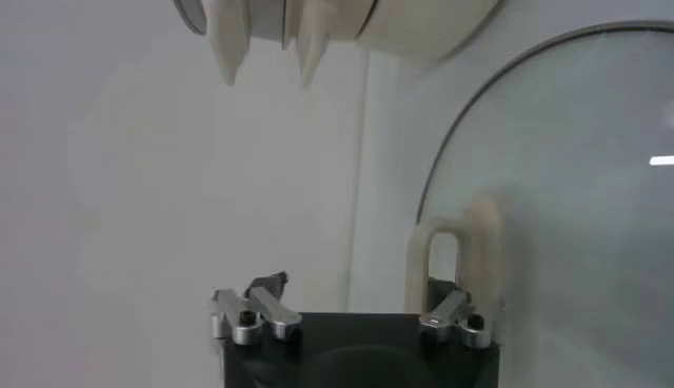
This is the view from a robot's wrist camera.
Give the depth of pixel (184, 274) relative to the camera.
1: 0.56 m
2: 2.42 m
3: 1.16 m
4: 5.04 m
1
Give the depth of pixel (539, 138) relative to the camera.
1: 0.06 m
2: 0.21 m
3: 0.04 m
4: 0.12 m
2
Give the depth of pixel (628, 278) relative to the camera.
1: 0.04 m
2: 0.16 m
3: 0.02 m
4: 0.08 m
2
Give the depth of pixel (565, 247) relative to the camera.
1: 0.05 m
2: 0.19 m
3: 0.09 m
2
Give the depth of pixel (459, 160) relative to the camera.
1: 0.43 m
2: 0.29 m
2
